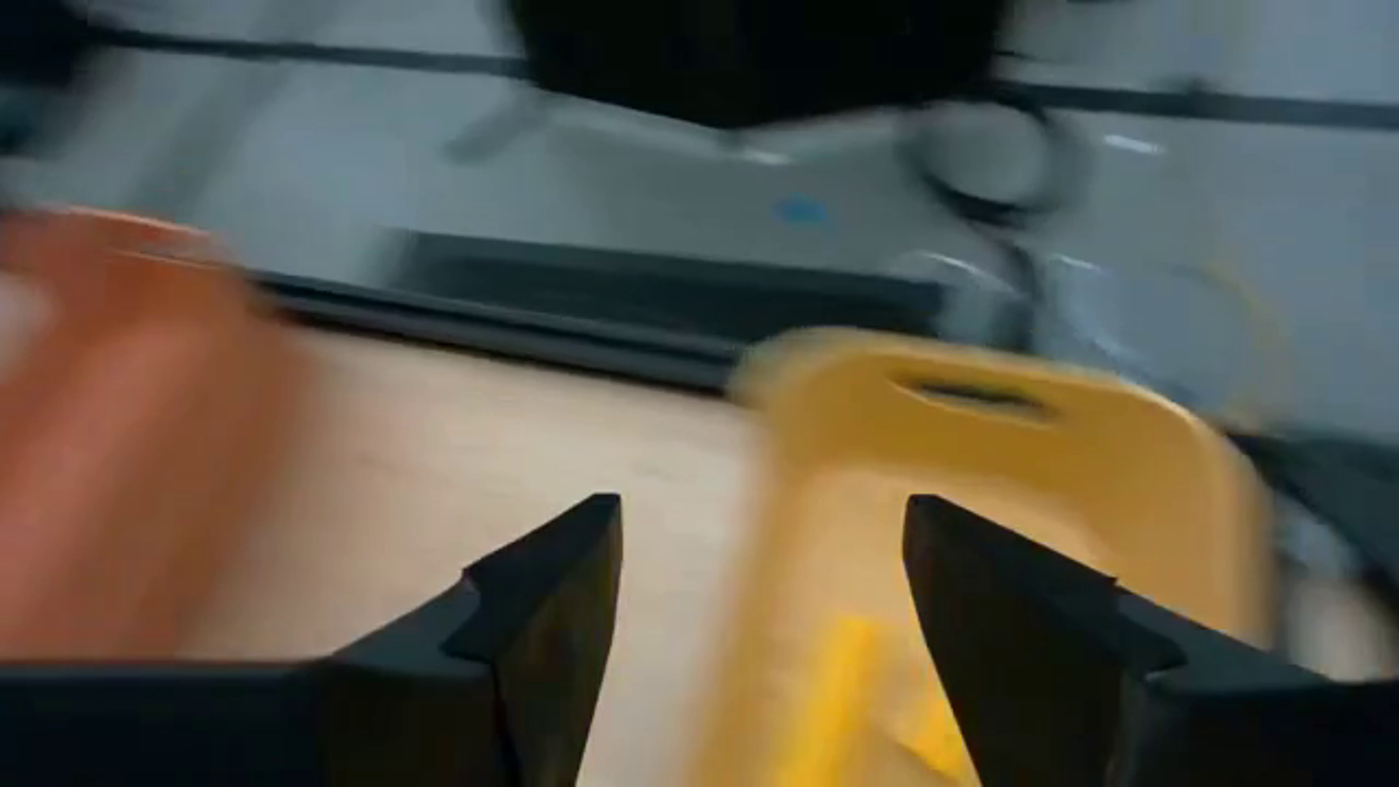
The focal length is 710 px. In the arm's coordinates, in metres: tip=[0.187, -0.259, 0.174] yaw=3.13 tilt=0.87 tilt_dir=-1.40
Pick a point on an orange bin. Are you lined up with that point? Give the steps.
Orange bin: pixel (901, 416)
Spot straight below the gripper: (830, 660)
Offset right in the image: about 0.033 m
Offset up in the image: about 0.077 m
Image right, in the arm's axes = (cos(yaw), sin(yaw)) = (cos(3.13), sin(3.13)) = (-1.000, 0.012)
Image up, in the arm's axes = (-sin(yaw), cos(yaw)) = (-0.012, -1.000)
Move = offset right * image right + offset up * image up = 0.033 * (-1.000, 0.012) + 0.077 * (-0.012, -1.000) = (-0.034, -0.077) m
Goal = tip + move = (0.187, -0.259) + (-0.034, -0.077) = (0.153, -0.336) m
Distance to move = sqrt((-0.034)^2 + (-0.077)^2) = 0.084 m
Lined up (within 0.02 m)? 0.084 >= 0.02, so no
